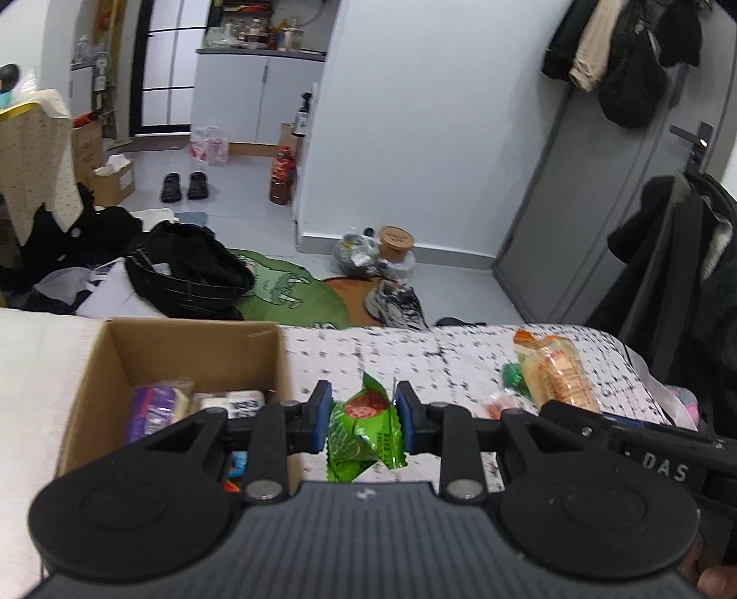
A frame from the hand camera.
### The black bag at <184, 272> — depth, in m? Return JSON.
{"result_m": 0.842}

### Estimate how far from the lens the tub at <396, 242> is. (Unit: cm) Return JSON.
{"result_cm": 126.5}

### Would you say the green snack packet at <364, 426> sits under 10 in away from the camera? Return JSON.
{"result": true}

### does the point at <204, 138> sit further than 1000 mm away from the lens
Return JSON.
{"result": true}

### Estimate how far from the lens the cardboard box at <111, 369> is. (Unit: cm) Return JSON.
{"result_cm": 22.3}

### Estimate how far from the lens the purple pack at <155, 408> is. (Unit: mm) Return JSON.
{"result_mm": 235}

